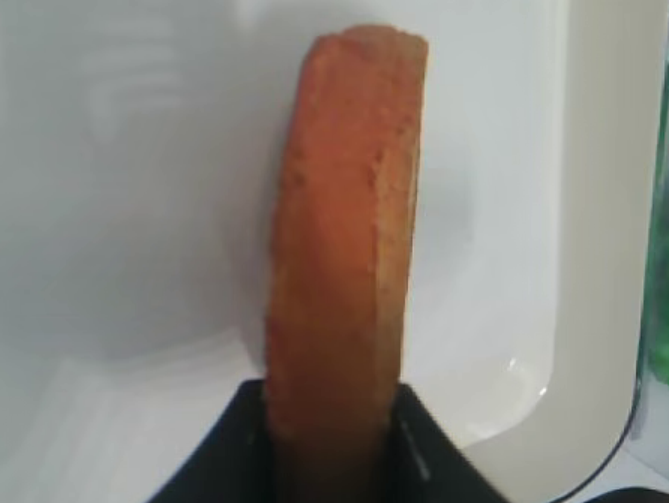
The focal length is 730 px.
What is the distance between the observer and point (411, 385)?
20.7cm

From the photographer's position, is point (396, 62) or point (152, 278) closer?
point (396, 62)

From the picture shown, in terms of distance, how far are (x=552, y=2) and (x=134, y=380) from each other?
13.6 centimetres

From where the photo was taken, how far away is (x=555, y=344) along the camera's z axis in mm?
225

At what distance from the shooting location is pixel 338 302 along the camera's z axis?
8.7 cm

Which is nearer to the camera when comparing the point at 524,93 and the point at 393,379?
the point at 393,379

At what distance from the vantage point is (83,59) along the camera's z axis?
0.459ft

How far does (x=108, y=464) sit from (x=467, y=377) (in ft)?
0.334

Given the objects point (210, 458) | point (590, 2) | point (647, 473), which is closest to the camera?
point (210, 458)

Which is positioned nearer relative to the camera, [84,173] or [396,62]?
[396,62]

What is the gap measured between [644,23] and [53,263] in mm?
146

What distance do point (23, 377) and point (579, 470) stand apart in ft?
0.511

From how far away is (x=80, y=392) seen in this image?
0.538 ft

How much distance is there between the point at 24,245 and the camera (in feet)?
0.484

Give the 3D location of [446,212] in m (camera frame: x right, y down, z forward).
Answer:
(0.029, -0.010, 0.192)

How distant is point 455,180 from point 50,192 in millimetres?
98

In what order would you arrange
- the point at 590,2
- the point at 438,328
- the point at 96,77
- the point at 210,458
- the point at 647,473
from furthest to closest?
1. the point at 647,473
2. the point at 438,328
3. the point at 590,2
4. the point at 96,77
5. the point at 210,458

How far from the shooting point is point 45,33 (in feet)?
0.445

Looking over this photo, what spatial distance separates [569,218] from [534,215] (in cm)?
1.0

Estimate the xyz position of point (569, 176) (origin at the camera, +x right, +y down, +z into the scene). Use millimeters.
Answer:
(64, -21, 203)

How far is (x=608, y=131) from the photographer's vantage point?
0.628 feet

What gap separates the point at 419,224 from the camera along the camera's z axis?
7.44 inches

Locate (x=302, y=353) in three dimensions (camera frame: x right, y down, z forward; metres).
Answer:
(-0.004, 0.012, 0.090)
